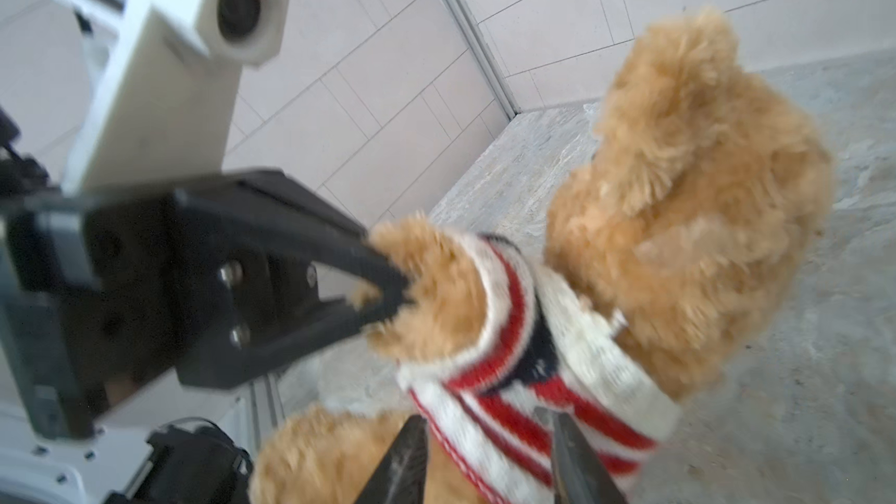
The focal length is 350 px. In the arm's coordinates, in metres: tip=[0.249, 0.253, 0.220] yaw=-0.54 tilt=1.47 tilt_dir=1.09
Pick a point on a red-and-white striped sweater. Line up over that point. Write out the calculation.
Red-and-white striped sweater: at (547, 358)
Where the gripper would land: (537, 492)
Gap right in the picture ~ 0.019 m
Gap up in the picture ~ 0.024 m
Picture right, in the arm's axes = (cos(yaw), sin(yaw)) = (cos(-0.54), sin(-0.54)) = (0.858, -0.514)
Picture up, in the arm's axes = (-sin(yaw), cos(yaw)) = (0.514, 0.858)
Move = gap right * picture right + gap up * picture up = 0.019 * (0.858, -0.514) + 0.024 * (0.514, 0.858) = (0.029, 0.011) m
Target = tip + move = (0.249, 0.253) + (0.029, 0.011) = (0.278, 0.264) m
Length of the move = sqrt(0.029**2 + 0.011**2) = 0.031 m
Already lined up (within 0.02 m)? 0.031 >= 0.02, so no
